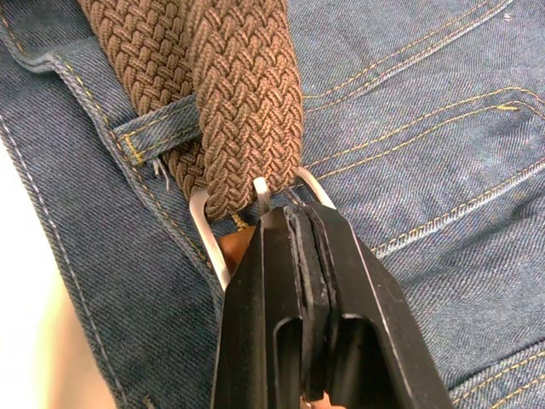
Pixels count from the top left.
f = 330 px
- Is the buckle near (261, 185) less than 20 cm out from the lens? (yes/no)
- yes
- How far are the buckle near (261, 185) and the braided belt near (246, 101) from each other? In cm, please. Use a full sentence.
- The buckle near (261, 185) and the braided belt near (246, 101) are 2.4 cm apart.
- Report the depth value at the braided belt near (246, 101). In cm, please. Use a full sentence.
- The camera is separated from the braided belt near (246, 101) by 9.1 cm.
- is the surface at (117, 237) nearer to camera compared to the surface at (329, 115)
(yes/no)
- yes
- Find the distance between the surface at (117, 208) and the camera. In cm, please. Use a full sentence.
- As far as I can tell, the surface at (117, 208) is 11.3 cm from the camera.
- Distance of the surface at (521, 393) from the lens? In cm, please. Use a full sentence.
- The distance between the lens and the surface at (521, 393) is 10.6 cm.
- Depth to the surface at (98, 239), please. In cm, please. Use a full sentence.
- The scene depth at the surface at (98, 239) is 10.9 cm.
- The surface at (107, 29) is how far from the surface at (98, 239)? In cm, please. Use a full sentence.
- The distance of the surface at (98, 239) from the surface at (107, 29) is about 7.1 cm.
